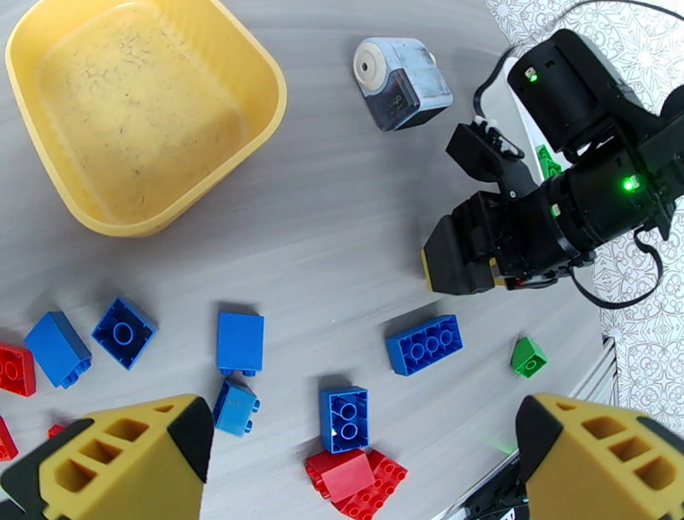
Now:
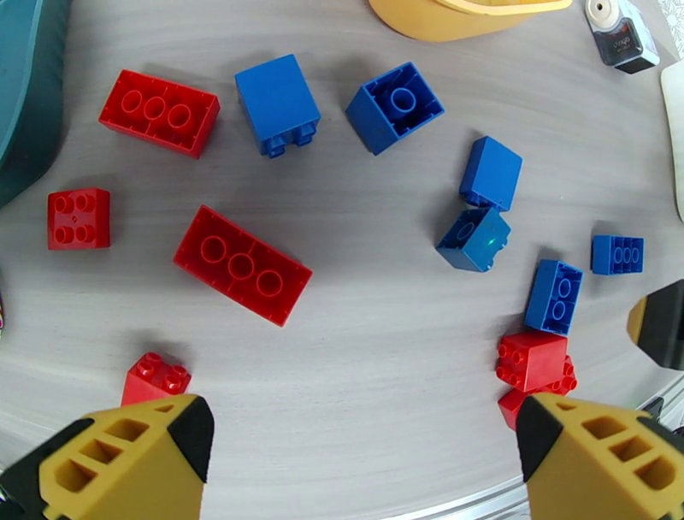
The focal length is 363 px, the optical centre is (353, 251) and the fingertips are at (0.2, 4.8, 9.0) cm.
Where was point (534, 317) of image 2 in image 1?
[327, 441]
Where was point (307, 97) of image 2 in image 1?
[68, 348]
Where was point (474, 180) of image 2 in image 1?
[218, 357]
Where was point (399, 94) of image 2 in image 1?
[119, 329]
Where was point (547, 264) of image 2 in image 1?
[324, 396]
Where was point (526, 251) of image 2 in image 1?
[303, 386]
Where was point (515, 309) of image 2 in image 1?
[311, 435]
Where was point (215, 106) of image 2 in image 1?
[27, 358]
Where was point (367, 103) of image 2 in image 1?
[99, 346]
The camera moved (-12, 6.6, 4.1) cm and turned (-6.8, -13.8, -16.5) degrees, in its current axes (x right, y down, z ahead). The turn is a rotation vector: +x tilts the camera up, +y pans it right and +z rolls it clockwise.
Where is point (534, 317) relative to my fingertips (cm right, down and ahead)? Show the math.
Same point in image 1: (327, 441)
Lens distortion: too large to triangulate
Depth by eye ≈ 22.2 cm
Right of the camera ≈ 12.5 cm
Down from the camera ≈ 4.5 cm
From the fingertips = (right, down, depth) − fingertips = (12.5, 4.5, 22.2) − (0.2, 4.8, 9.0) = (12.3, -0.3, 13.2) cm
Between the fingers? no
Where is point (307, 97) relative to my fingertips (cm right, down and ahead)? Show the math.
Same point in image 1: (68, 348)
Lens distortion: too large to triangulate
Depth by eye ≈ 16.2 cm
Right of the camera ≈ -2.2 cm
Down from the camera ≈ -7.4 cm
From the fingertips = (right, down, depth) − fingertips = (-2.2, -7.4, 16.2) − (0.2, 4.8, 9.0) = (-2.4, -12.2, 7.2) cm
Between the fingers? no
